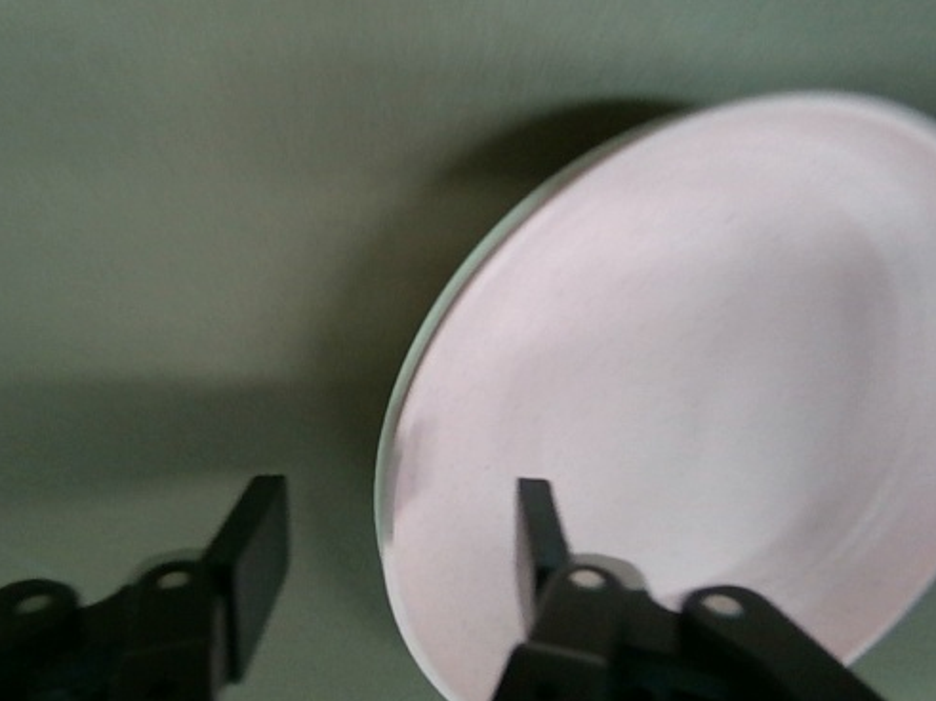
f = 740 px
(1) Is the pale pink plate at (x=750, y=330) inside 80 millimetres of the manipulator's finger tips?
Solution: No
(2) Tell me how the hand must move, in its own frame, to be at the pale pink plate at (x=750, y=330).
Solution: Right: 96 millimetres, up: 41 millimetres, forward: 46 millimetres
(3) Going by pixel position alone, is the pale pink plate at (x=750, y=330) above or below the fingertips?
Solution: Above
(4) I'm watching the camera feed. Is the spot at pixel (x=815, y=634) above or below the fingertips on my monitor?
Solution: Below
